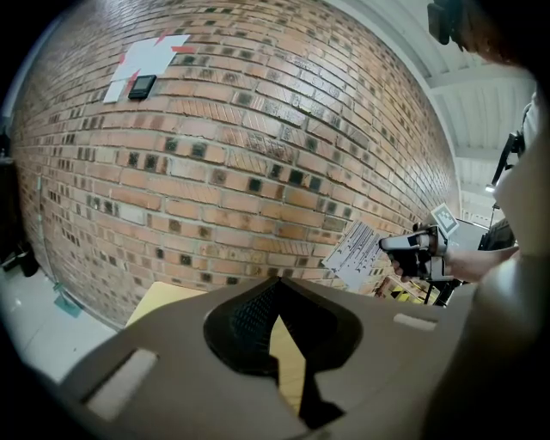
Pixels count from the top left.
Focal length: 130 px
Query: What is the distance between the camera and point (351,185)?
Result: ~465 mm.
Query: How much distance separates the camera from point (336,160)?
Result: ~423 mm.
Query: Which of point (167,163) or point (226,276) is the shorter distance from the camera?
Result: Point (167,163).
